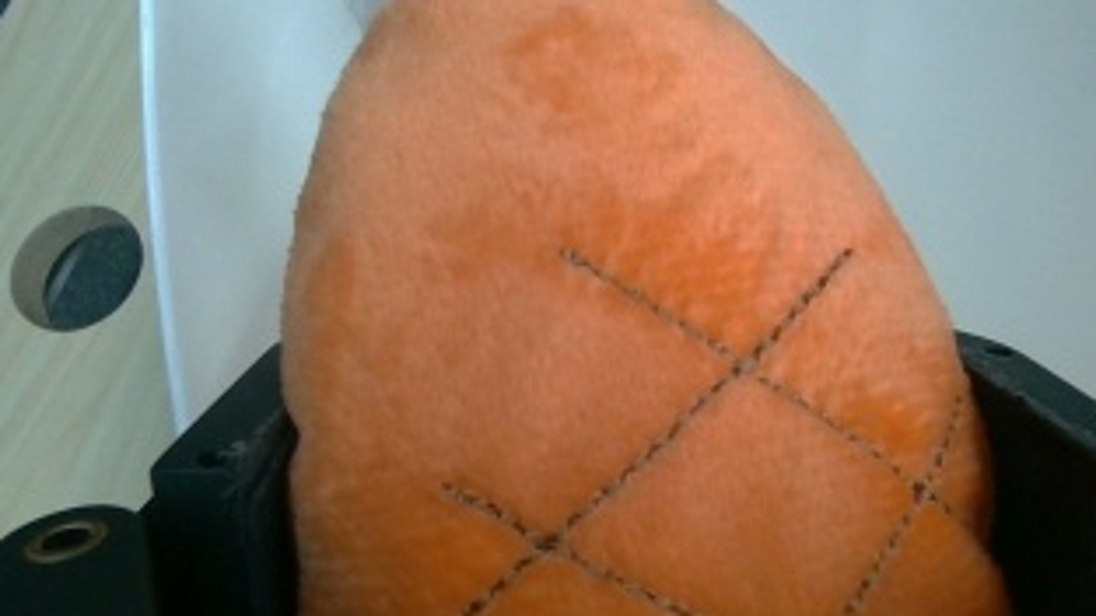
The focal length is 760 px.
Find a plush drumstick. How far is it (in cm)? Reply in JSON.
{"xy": [642, 477], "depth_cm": 6.3}
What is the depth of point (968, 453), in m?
0.075
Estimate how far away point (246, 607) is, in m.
0.067
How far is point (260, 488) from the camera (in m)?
0.068
